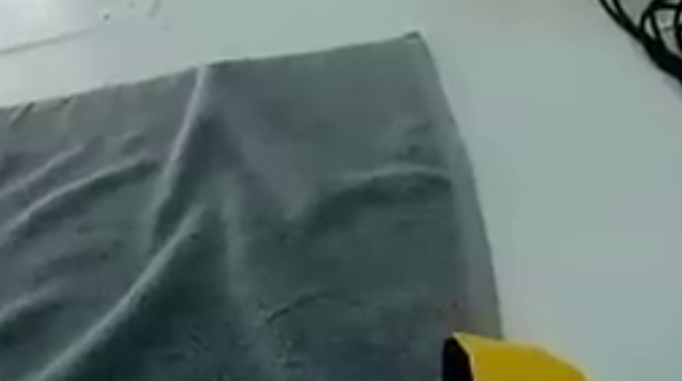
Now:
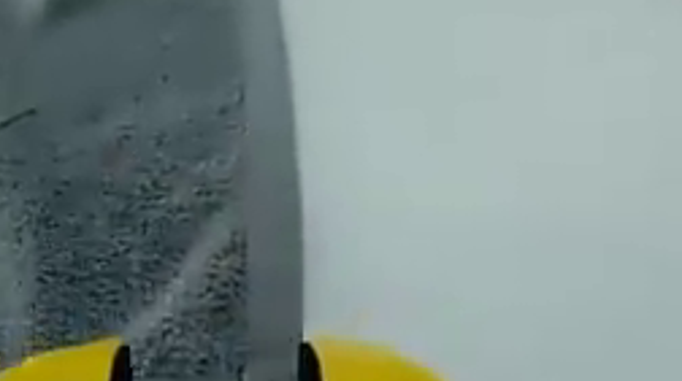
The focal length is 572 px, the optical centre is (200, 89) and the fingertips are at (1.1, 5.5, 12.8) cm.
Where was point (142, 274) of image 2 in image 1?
out of view
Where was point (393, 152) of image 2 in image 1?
[566, 320]
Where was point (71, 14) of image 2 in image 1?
[329, 227]
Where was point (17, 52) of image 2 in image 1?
[289, 254]
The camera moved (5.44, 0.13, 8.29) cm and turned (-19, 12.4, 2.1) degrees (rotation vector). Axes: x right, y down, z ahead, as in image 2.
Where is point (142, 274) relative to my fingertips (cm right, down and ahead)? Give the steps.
In image 1: out of view, so can't triangulate
Depth by eye ≈ 15.4 cm
Right of the camera ≈ -1.7 cm
Down from the camera ≈ 5.2 cm
From the fingertips = (right, down, depth) − fingertips = (-1.7, 5.2, 15.4) − (1.1, 5.5, 12.8) = (-2.8, -0.3, 2.6) cm
Would the fingertips close on that exact spot? no
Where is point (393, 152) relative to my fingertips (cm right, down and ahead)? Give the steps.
In image 1: (566, 320)
Lens distortion: too large to triangulate
Depth by eye ≈ 16.5 cm
Right of the camera ≈ 5.8 cm
Down from the camera ≈ 1.9 cm
From the fingertips = (right, down, depth) − fingertips = (5.8, 1.9, 16.5) − (1.1, 5.5, 12.8) = (4.7, -3.6, 3.7) cm
Would the fingertips close on that exact spot? no
